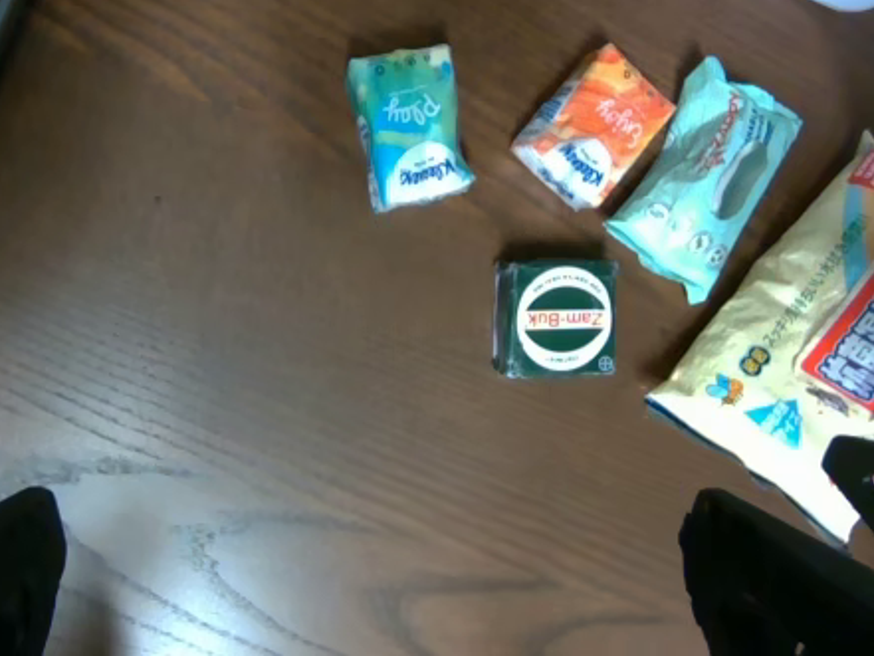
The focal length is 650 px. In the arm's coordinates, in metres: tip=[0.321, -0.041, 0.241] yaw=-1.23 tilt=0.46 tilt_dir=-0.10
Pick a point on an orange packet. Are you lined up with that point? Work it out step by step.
Orange packet: pixel (589, 131)
Where the gripper would land: (267, 344)
Offset right in the image ≈ 0.161 m
Offset up in the image ≈ 0.113 m
Image right, in the arm's axes = (cos(yaw), sin(yaw)) = (cos(-1.23), sin(-1.23)) = (0.334, -0.942)
Image up, in the arm's axes = (-sin(yaw), cos(yaw)) = (0.942, 0.334)
Move = offset right · image right + offset up · image up = 0.161 · (0.334, -0.942) + 0.113 · (0.942, 0.334) = (0.160, -0.114) m
Goal = tip + move = (0.321, -0.041) + (0.160, -0.114) = (0.481, -0.155) m
Length of the move = √(0.160² + (-0.114)²) = 0.196 m
Lined up (within 0.02 m)? 0.196 ≥ 0.02, so no
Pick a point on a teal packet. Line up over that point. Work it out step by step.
Teal packet: pixel (682, 218)
Where the gripper would land: (267, 344)
Offset right in the image ≈ 0.214 m
Offset up in the image ≈ 0.069 m
Image right, in the arm's axes = (cos(yaw), sin(yaw)) = (cos(-1.23), sin(-1.23)) = (0.334, -0.942)
Image up, in the arm's axes = (-sin(yaw), cos(yaw)) = (0.942, 0.334)
Move = offset right · image right + offset up · image up = 0.214 · (0.334, -0.942) + 0.069 · (0.942, 0.334) = (0.136, -0.179) m
Goal = tip + move = (0.321, -0.041) + (0.136, -0.179) = (0.457, -0.220) m
Length of the move = √(0.136² + (-0.179)²) = 0.225 m
Lined up before moving (within 0.02 m)? 0.225 ≥ 0.02, so no
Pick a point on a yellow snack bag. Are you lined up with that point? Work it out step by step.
Yellow snack bag: pixel (845, 347)
Where the gripper would land: (267, 344)
Offset right in the image ≈ 0.306 m
Offset up in the image ≈ 0.002 m
Image right, in the arm's axes = (cos(yaw), sin(yaw)) = (cos(-1.23), sin(-1.23)) = (0.334, -0.942)
Image up, in the arm's axes = (-sin(yaw), cos(yaw)) = (0.942, 0.334)
Move = offset right · image right + offset up · image up = 0.306 · (0.334, -0.942) + 0.002 · (0.942, 0.334) = (0.104, -0.288) m
Goal = tip + move = (0.321, -0.041) + (0.104, -0.288) = (0.425, -0.329) m
Length of the move = √(0.104² + (-0.288)²) = 0.306 m
Lined up (within 0.02 m)? 0.306 ≥ 0.02, so no
